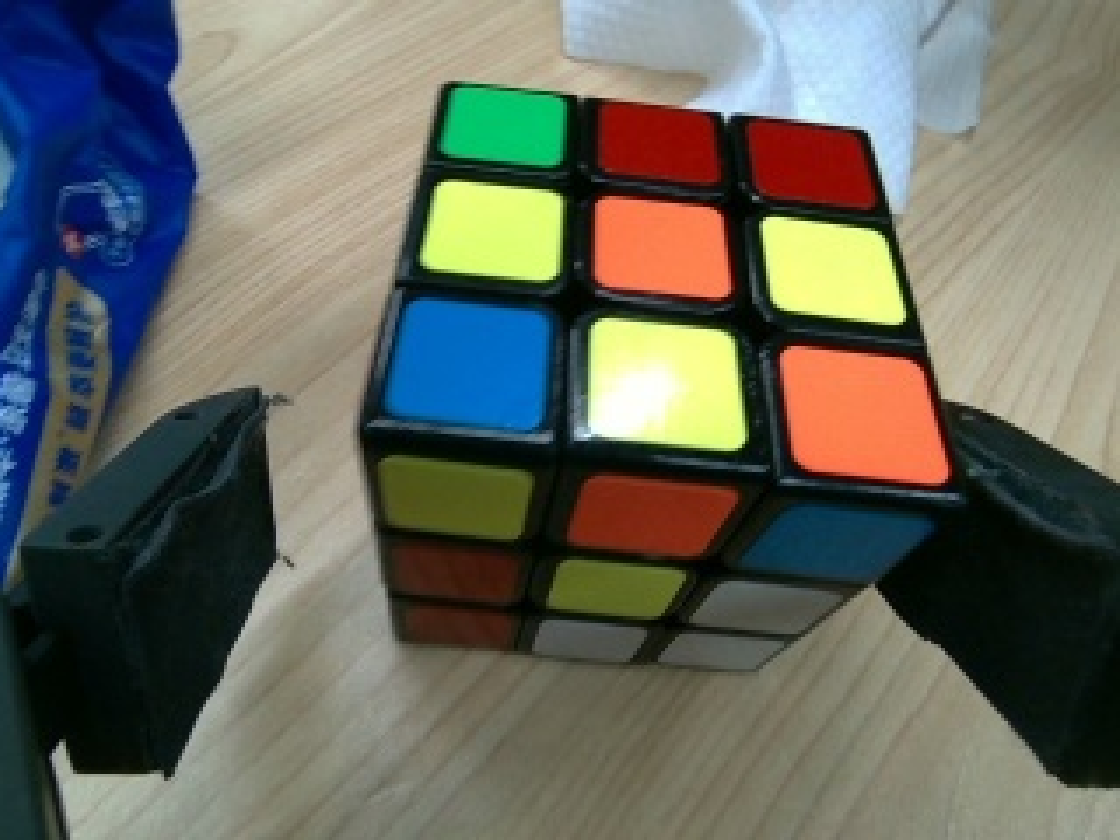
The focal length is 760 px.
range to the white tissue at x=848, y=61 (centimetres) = 18.6
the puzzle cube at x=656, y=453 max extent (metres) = 0.072
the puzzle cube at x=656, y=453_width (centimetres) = 5.0
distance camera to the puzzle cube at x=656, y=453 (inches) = 2.4
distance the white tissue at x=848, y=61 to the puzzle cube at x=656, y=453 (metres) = 0.172
